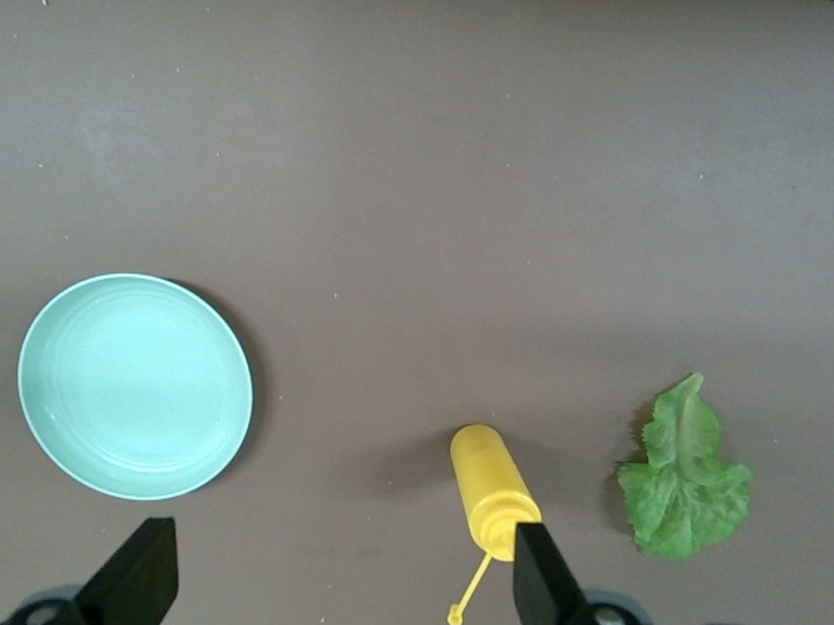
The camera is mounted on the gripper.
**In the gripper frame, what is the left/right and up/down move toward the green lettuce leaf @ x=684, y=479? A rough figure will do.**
Right: 11 in, then down: 5 in

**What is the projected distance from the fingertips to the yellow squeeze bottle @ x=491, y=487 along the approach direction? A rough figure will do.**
9 in

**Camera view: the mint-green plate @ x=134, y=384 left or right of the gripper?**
Left

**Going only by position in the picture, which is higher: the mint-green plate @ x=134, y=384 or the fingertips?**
The mint-green plate @ x=134, y=384

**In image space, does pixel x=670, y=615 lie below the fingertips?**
Yes

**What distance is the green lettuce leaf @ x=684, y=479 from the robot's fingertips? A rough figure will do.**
17 in

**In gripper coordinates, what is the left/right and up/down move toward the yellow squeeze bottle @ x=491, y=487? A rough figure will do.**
Right: 3 in, then down: 3 in

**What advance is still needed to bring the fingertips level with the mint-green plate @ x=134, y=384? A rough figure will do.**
13 in

